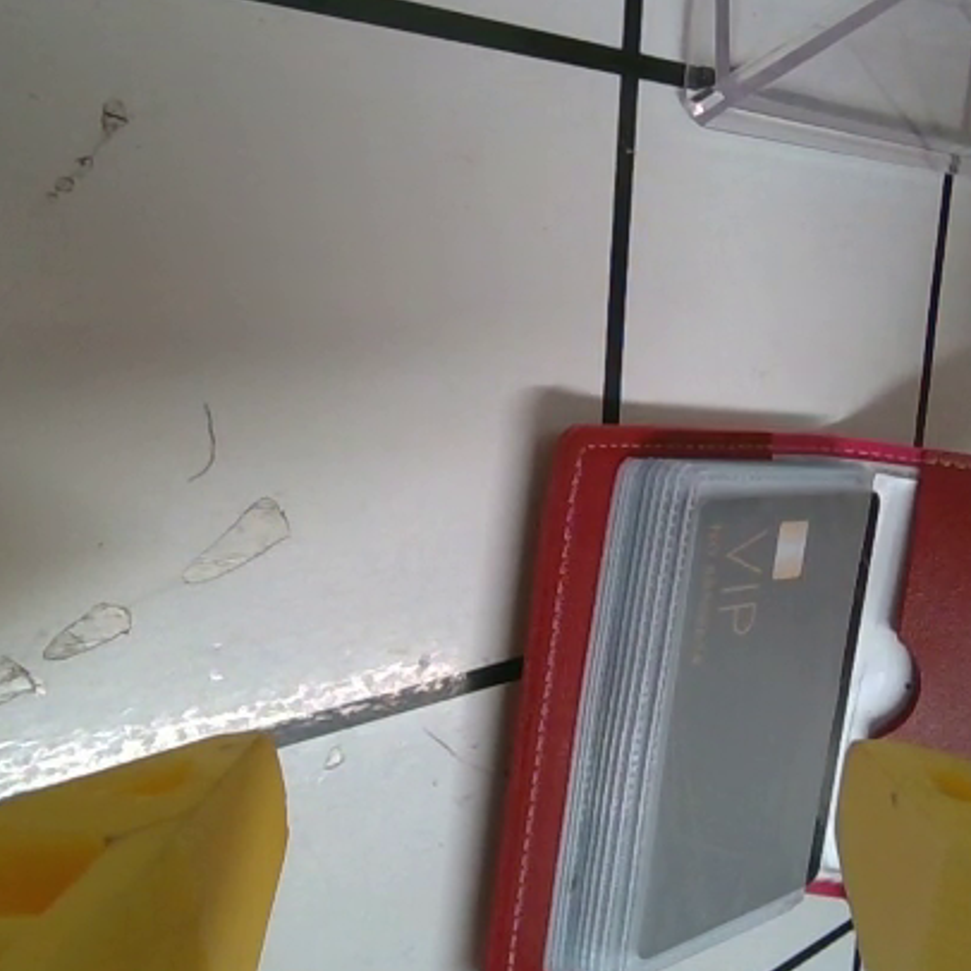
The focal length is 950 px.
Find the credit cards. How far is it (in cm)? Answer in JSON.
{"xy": [613, 768], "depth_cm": 16.0}
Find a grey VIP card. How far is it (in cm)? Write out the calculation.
Pixel: (756, 675)
Edges: (717, 926), (784, 496)
Span in the image = sqrt((784 - 717)^2 + (926 - 496)^2) = 435 px
Physical span ≈ 8.4 cm
Depth = focal length * physical span / span in the image = 950 * 8.4 / 435 = 18.3 cm
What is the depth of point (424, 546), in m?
0.145
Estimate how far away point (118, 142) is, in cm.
10.9
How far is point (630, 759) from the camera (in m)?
0.160
